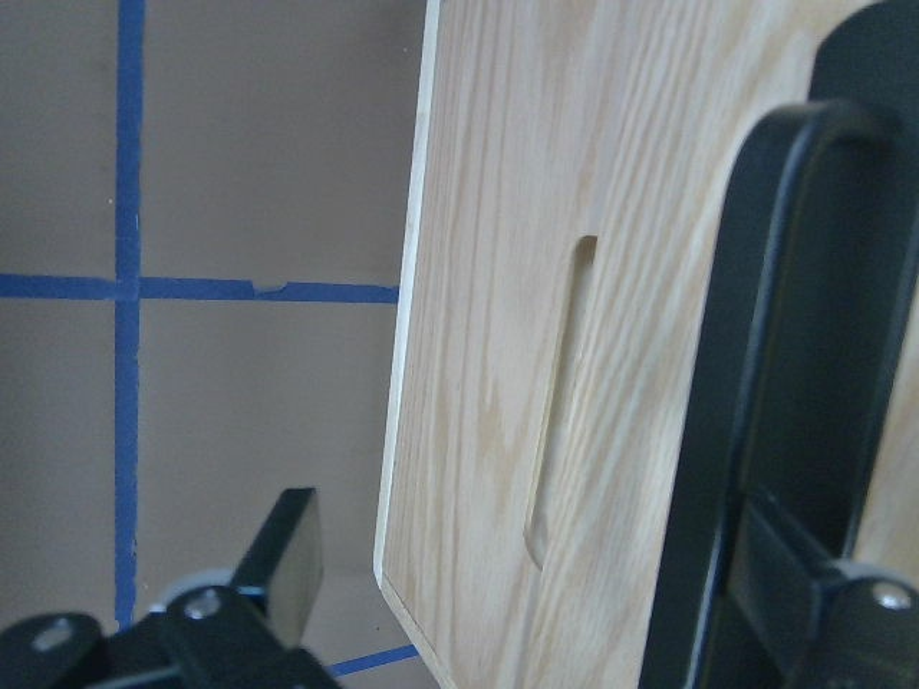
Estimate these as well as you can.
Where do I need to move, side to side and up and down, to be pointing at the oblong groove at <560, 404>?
1.8 cm right and 0.0 cm up
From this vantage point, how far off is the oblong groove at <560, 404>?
23.8 cm
